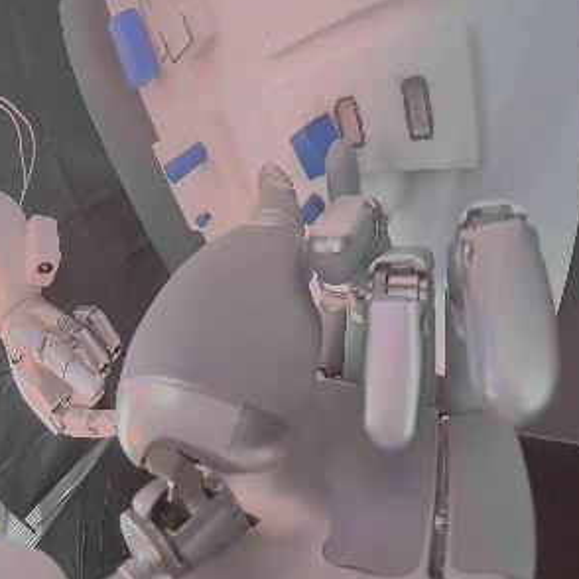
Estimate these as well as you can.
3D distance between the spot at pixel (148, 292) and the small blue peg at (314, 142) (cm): 128.2
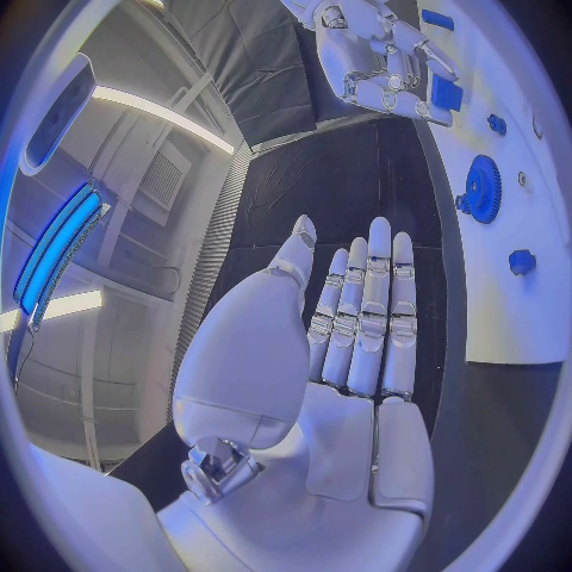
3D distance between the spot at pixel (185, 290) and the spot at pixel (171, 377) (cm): 85.4
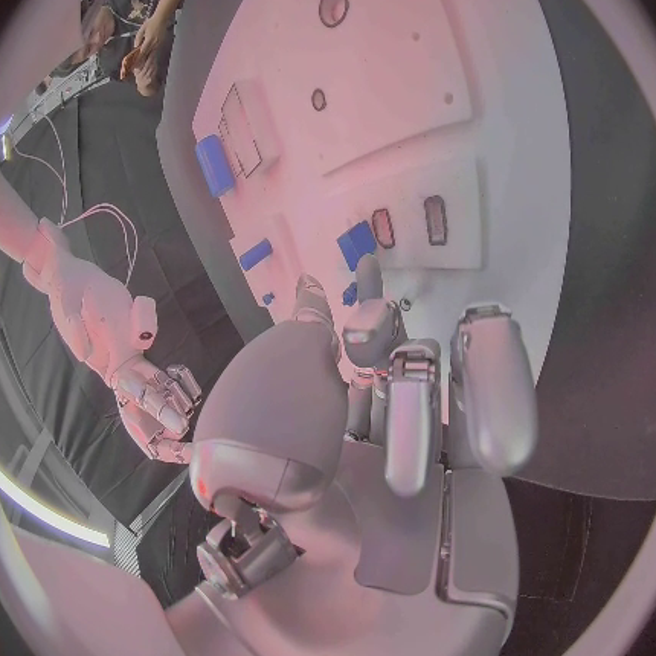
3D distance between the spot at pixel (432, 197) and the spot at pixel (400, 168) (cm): 2.5
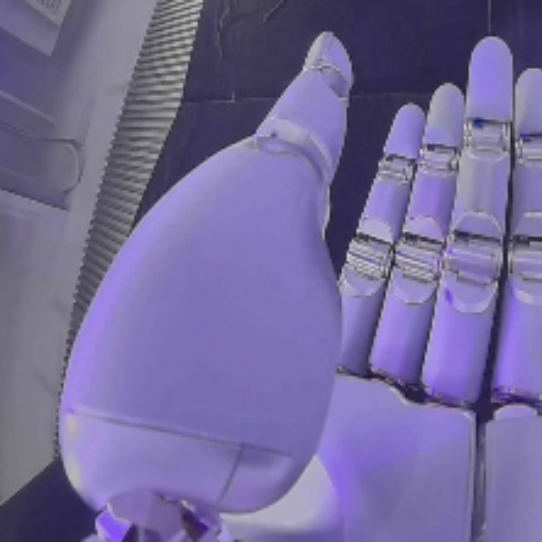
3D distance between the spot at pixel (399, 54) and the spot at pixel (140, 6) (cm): 179.0
